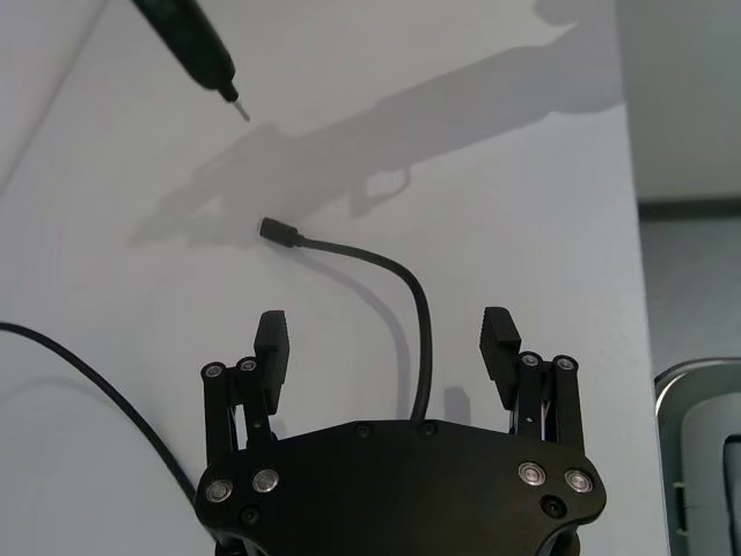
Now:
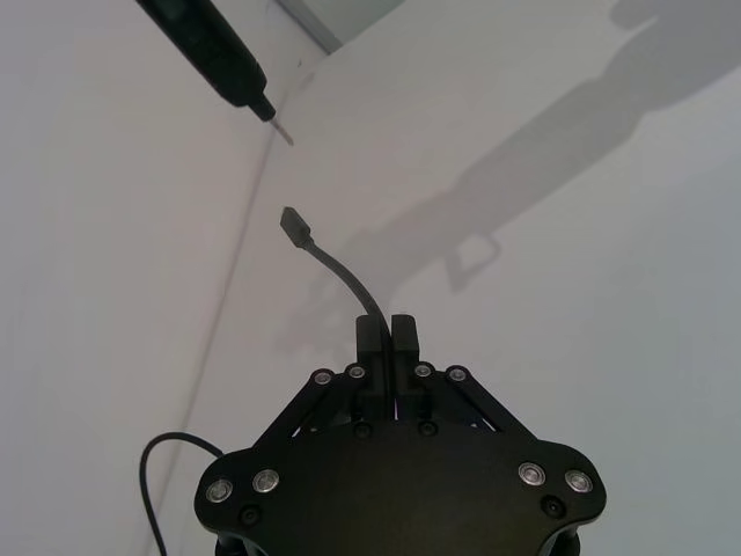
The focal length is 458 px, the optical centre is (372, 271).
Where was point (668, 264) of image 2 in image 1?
[483, 239]
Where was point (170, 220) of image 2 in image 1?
out of view
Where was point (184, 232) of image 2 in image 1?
out of view
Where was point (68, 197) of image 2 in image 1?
out of view
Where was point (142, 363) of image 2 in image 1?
out of view
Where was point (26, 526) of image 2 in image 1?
out of view
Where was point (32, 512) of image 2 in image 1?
out of view
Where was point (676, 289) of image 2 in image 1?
[485, 261]
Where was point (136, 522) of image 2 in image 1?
out of view
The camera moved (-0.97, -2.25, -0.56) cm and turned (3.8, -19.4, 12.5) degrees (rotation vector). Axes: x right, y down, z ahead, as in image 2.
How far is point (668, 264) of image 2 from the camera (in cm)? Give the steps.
Same point in image 1: (483, 239)
Lens distortion: small
Without the rotation = (483, 239) rotated by (-3.8, 19.4, -12.5) degrees = (659, 221)
Shift in y = 221 − 264 = -43 px
Pixels from centre = 221 − 271 = -50 px
Depth = (focal length × move down − pixels from centre × move ahead) ÷ shift = (458 × (-2.25) − (-50) × (-0.56)) ÷ (-43) = (-1030.5 − 28) ÷ (-43) = -1058.5 ÷ (-43) = 24.6 cm
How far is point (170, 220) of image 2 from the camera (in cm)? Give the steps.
Same point in image 1: out of view, so can't triangulate
Estimated depth ≈ 57.6 cm
